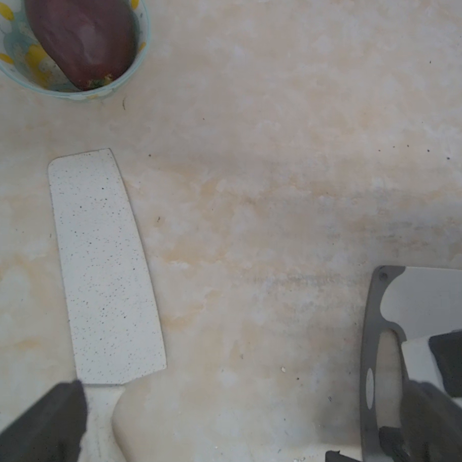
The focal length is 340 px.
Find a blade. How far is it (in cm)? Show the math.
Position in the image: (115, 325)
Edge pixels: (62, 275), (145, 261)
Apparent span = sqrt((145 - 62)^2 + (275 - 261)^2) = 84 px
Actual span: about 6.4 cm
Distance from the camera = focal length * actual span / apparent span = 340 * 6.4 / 84 = 25.9 cm
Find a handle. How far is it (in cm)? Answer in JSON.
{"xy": [111, 461], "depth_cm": 24.2}
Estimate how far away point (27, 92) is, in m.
0.29
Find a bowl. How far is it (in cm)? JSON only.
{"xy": [16, 52], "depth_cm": 26.6}
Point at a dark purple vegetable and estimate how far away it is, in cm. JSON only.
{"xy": [77, 8], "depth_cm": 23.9}
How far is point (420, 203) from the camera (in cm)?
33.1
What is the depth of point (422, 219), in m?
0.33
